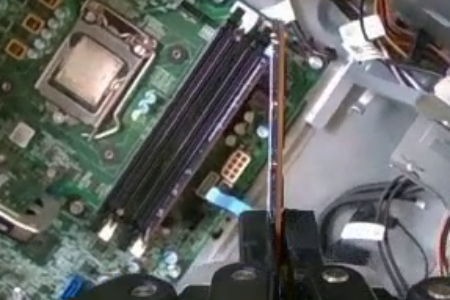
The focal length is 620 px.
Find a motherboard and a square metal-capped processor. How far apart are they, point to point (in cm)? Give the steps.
Motherboard: at (41, 128), depth ≈ 38.2 cm
Square metal-capped processor: at (107, 51), depth ≈ 37.5 cm
Offset in the image plane ≈ 6.3 cm
Depth offset = 38.2 - 37.5 = 0.7 cm
Distance = sqrt(offset in the image plane^2 + depth offset^2) = sqrt(6.3^2 + 0.7^2) = 6.3 cm
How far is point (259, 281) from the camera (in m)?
0.118
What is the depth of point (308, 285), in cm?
11.9
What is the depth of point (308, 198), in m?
0.406
